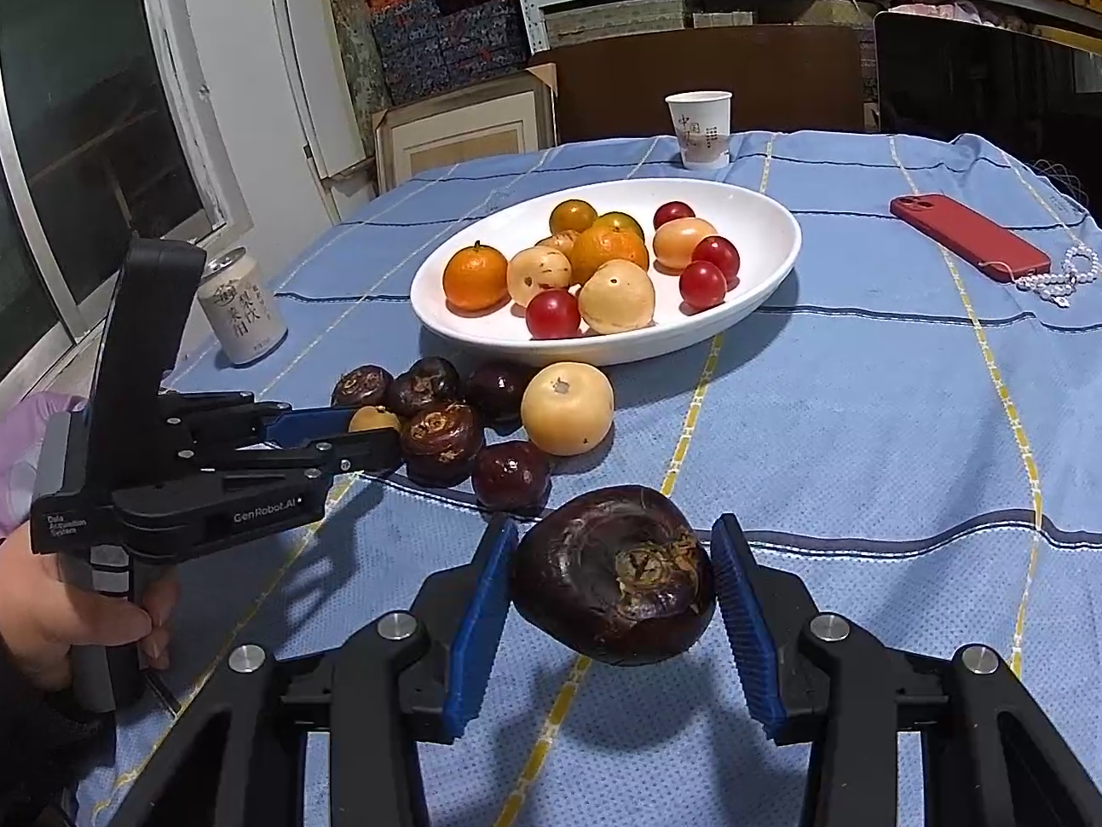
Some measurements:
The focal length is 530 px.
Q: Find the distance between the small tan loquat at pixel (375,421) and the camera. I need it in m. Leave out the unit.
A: 0.242
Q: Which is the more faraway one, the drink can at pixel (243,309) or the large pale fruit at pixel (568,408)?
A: drink can
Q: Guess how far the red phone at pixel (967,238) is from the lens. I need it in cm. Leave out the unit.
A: 32.9
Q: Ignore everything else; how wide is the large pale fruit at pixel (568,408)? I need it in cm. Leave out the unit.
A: 4.1
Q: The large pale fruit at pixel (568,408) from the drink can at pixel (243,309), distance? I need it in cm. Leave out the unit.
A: 32.7
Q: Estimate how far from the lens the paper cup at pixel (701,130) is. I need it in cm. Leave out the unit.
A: 50.5
